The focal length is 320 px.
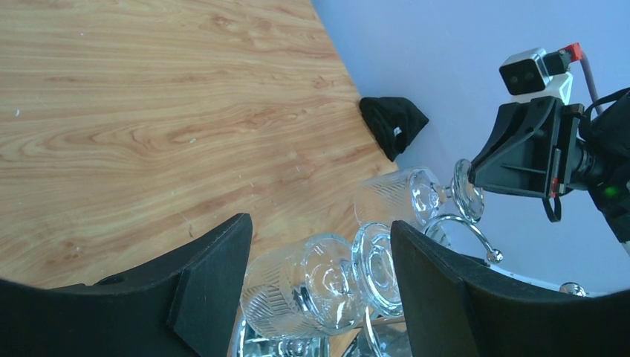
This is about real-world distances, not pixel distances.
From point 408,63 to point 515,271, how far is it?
1.951 feet

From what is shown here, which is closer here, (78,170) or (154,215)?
(78,170)

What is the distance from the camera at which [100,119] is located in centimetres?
33.6

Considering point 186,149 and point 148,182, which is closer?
point 148,182

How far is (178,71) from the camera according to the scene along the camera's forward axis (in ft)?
1.430

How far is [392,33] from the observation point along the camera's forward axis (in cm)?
81.3

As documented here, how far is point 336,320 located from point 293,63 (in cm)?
55.8

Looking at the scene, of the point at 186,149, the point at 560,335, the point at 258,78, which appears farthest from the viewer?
the point at 258,78

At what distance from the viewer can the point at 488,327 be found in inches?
2.38

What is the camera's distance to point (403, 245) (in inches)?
4.80

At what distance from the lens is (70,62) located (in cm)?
33.6

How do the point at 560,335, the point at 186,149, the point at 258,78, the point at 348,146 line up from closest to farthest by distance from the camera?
the point at 560,335 → the point at 186,149 → the point at 258,78 → the point at 348,146

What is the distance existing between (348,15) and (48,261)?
84.2 cm

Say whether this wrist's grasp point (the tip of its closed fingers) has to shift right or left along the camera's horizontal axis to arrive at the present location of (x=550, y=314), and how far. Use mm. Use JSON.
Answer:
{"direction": "right", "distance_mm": 34}

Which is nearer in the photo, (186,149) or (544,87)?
(544,87)

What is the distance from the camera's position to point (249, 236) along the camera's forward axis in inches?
5.77

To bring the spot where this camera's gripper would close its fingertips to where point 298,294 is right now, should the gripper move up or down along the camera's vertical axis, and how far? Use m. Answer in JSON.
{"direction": "down", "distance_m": 0.054}

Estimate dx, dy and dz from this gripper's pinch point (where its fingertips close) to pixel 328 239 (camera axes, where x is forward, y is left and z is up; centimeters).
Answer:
(7.3, -0.6, -2.2)

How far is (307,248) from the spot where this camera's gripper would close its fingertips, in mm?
71

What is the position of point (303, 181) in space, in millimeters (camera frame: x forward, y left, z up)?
(537, 29, 1)

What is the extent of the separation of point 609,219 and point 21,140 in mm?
612

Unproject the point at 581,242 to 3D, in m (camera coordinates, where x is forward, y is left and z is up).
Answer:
(0.718, -0.591, -0.137)

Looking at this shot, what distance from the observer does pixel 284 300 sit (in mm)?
213

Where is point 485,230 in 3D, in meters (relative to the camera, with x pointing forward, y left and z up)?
(0.822, -0.424, -0.125)

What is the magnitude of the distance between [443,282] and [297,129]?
51.6 cm

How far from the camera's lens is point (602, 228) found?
2.274 feet

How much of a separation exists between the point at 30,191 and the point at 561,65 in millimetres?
518
